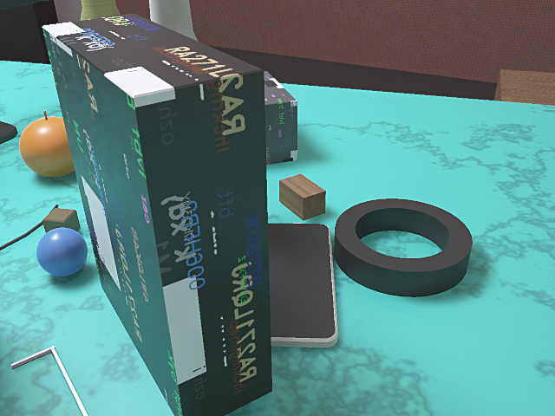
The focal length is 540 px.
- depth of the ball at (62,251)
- 41.6cm.
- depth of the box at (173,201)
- 23.6cm.
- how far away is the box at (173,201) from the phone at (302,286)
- 19.8cm.
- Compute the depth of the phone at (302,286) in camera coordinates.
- 41.2cm.
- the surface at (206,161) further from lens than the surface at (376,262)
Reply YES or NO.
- NO.
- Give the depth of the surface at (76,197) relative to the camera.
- 55.5cm.
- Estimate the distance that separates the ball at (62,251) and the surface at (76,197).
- 15.2cm.
